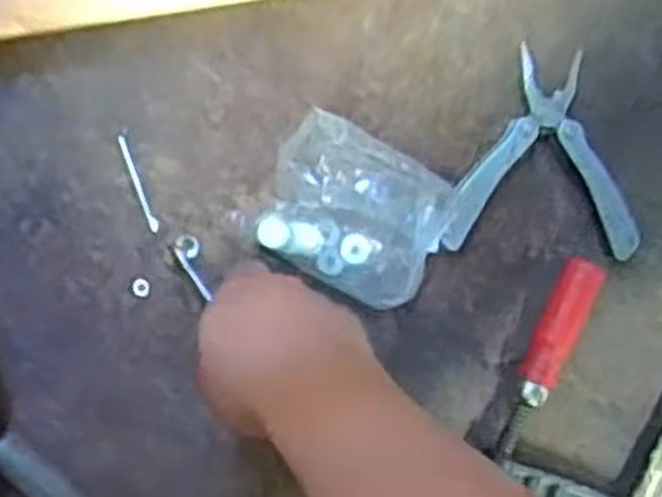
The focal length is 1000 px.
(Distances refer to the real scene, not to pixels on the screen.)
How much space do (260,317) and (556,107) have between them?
0.985ft

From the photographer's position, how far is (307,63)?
2.235 ft

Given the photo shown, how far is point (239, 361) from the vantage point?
1.634 ft

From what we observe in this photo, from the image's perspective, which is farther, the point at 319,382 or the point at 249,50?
the point at 249,50

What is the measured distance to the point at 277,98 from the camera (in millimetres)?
678

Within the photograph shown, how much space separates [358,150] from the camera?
639 millimetres

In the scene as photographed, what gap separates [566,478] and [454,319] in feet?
0.451

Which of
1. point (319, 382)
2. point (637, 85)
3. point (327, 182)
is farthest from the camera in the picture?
point (637, 85)

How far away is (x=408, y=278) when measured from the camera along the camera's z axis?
0.678 meters

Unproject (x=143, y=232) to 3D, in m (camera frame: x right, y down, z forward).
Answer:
(-0.124, -0.011, 0.661)

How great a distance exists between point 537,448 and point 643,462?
83 millimetres

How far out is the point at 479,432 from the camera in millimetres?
710

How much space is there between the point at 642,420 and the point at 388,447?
1.186 ft

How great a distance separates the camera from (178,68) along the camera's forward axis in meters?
0.664

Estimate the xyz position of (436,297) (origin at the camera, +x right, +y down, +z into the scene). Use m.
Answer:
(0.073, 0.034, 0.700)

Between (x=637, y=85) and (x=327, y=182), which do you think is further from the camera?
(x=637, y=85)

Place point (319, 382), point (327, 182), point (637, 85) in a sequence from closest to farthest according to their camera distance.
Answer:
point (319, 382) → point (327, 182) → point (637, 85)

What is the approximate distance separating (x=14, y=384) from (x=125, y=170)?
15.9cm

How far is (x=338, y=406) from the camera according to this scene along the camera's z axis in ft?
1.500

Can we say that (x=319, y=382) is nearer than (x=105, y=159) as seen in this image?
Yes

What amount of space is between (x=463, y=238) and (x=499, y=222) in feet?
0.155

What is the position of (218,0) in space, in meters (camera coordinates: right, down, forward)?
(-0.072, -0.157, 0.647)

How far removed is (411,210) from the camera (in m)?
0.675
